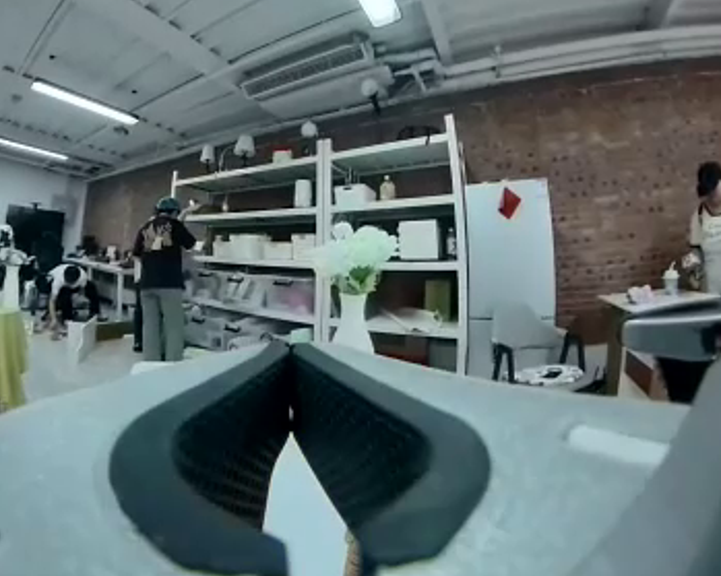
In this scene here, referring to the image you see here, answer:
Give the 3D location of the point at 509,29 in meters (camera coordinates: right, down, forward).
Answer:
(1.450, -2.097, 2.077)

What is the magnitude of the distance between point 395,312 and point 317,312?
0.60 metres

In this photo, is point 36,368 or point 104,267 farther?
point 104,267

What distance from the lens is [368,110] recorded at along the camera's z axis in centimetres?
281.3

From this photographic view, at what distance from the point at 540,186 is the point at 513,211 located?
0.24m

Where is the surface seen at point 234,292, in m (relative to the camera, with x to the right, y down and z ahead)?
(-1.113, 0.075, 2.698)

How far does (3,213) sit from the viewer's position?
310.0cm

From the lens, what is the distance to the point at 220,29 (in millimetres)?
1782

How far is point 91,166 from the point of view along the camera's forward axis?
13.216ft

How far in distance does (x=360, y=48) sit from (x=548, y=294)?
220.3 cm

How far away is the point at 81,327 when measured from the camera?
2.33 m

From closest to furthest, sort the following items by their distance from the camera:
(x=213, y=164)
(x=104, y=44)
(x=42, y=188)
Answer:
(x=104, y=44), (x=213, y=164), (x=42, y=188)

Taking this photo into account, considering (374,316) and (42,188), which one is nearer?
(374,316)

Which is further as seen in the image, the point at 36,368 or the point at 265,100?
the point at 265,100

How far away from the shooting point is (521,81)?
7.608 feet

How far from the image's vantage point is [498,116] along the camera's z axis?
2.44 metres

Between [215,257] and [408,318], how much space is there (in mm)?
1827

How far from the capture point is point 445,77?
229.3 cm

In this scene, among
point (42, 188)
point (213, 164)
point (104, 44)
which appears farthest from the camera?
point (42, 188)

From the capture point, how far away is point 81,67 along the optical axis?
182.9cm

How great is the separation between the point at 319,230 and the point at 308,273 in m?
0.45

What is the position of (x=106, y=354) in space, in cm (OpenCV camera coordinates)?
(-241.5, 82.6, 254.9)

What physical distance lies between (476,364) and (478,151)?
171.8 centimetres
